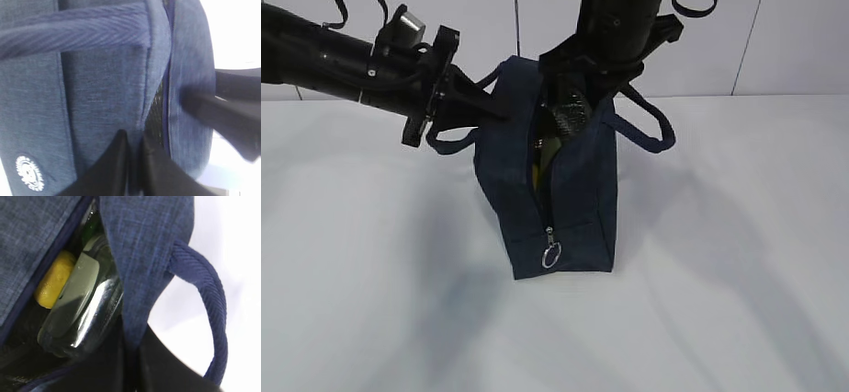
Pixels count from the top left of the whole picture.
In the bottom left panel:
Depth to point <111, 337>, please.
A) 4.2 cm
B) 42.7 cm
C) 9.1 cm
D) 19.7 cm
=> C
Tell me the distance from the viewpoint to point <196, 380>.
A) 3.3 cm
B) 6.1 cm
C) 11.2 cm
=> B
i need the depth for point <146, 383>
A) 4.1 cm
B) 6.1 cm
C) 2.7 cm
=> B
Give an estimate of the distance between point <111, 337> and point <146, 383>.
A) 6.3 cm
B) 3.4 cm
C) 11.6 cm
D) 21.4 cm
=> B
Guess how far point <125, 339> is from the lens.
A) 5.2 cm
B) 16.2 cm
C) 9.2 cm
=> C
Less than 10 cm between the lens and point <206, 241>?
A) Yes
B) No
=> B
